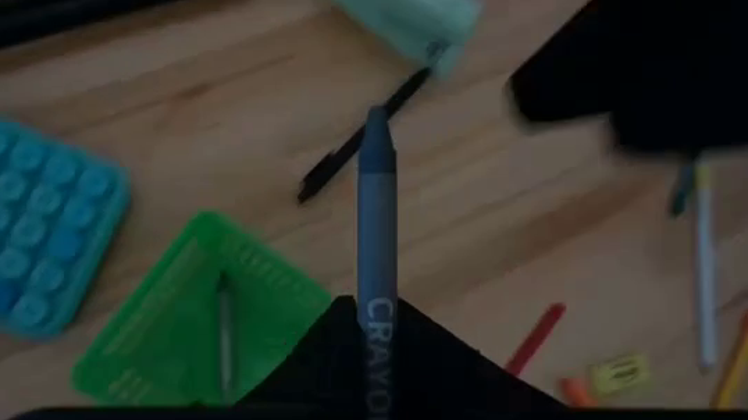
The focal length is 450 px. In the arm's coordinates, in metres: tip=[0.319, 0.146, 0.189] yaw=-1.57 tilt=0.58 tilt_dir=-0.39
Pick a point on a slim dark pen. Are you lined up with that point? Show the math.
Slim dark pen: pixel (323, 171)
Spot straight below the gripper: (277, 326)
Gap right in the image ≈ 0.028 m
Gap up in the image ≈ 0.105 m
Image right, in the arm's axes = (cos(yaw), sin(yaw)) = (cos(-1.57), sin(-1.57)) = (0.001, -1.000)
Image up, in the arm's axes = (-sin(yaw), cos(yaw)) = (1.000, 0.001)
Move = gap right · image right + gap up · image up = 0.028 · (0.001, -1.000) + 0.105 · (1.000, 0.001) = (0.105, -0.028) m
Goal = tip + move = (0.319, 0.146) + (0.105, -0.028) = (0.424, 0.118) m
Length of the move = √(0.105² + (-0.028)²) = 0.109 m
Lined up (within 0.02 m)? 0.109 ≥ 0.02, so no
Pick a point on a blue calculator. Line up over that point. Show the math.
Blue calculator: pixel (7, 203)
Spot straight below the gripper: (277, 326)
Gap right in the image ≈ -0.156 m
Gap up in the image ≈ 0.067 m
Image right, in the arm's axes = (cos(yaw), sin(yaw)) = (cos(-1.57), sin(-1.57)) = (0.001, -1.000)
Image up, in the arm's axes = (-sin(yaw), cos(yaw)) = (1.000, 0.001)
Move = gap right · image right + gap up · image up = -0.156 · (0.001, -1.000) + 0.067 · (1.000, 0.001) = (0.067, 0.156) m
Goal = tip + move = (0.319, 0.146) + (0.067, 0.156) = (0.386, 0.302) m
Length of the move = √(0.067² + 0.156²) = 0.170 m
Already lined up (within 0.02 m)? 0.170 ≥ 0.02, so no
